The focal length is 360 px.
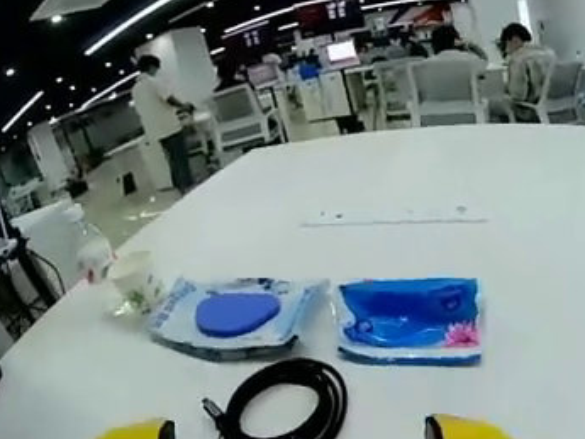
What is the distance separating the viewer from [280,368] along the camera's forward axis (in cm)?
30.3

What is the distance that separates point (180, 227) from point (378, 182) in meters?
0.42

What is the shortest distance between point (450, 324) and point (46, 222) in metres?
2.10

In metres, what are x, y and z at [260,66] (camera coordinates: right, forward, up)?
(-0.333, 3.498, 1.602)

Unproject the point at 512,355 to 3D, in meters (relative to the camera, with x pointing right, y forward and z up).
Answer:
(0.189, 0.248, -0.109)

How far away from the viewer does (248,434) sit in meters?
0.25

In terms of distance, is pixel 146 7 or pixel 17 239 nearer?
pixel 17 239

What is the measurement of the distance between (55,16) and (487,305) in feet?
13.32

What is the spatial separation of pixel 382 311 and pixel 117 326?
14.82 inches

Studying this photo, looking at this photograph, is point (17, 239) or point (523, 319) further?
point (17, 239)

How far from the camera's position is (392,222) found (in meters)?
0.52

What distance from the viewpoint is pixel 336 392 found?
267mm

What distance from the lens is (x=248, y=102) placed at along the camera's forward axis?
111.75 inches

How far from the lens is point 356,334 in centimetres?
31.4

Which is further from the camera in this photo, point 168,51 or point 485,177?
point 168,51

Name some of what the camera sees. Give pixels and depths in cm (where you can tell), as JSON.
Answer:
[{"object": "coiled black cable", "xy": [284, 412]}, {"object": "blue packets", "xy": [411, 319], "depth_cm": 31.3}]

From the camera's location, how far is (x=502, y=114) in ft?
7.05

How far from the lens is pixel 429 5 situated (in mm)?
5042
